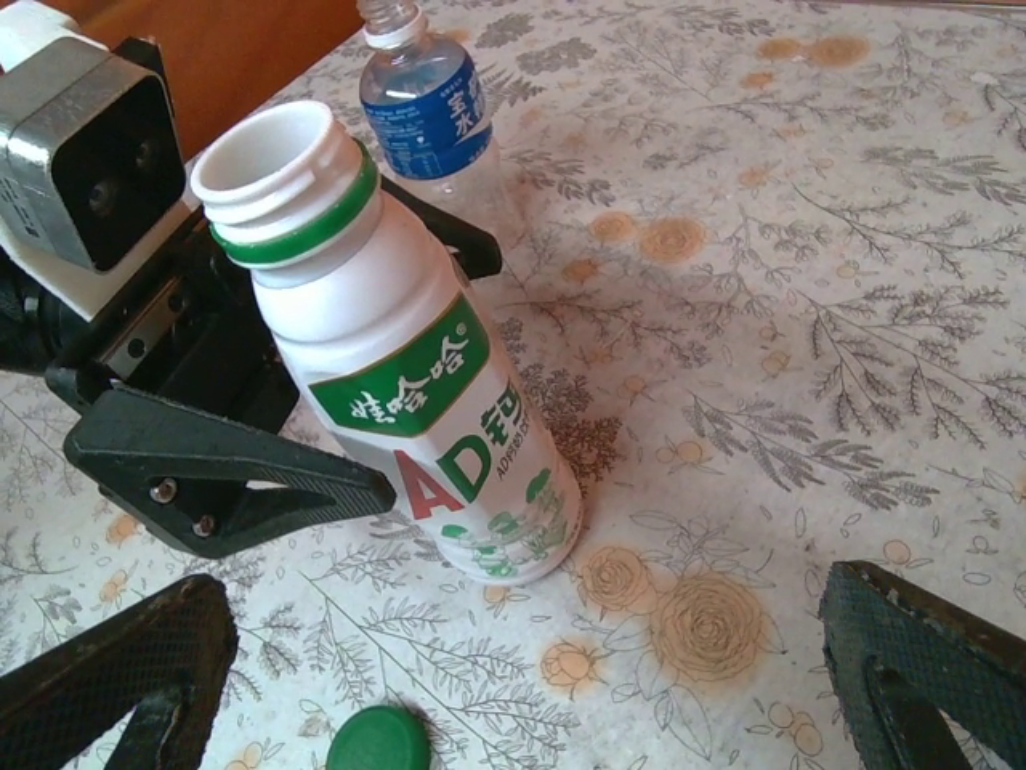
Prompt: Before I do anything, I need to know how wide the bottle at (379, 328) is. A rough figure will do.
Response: 5 cm

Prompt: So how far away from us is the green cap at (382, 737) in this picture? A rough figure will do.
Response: 24 cm

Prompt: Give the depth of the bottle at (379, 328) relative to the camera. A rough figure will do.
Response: 15 cm

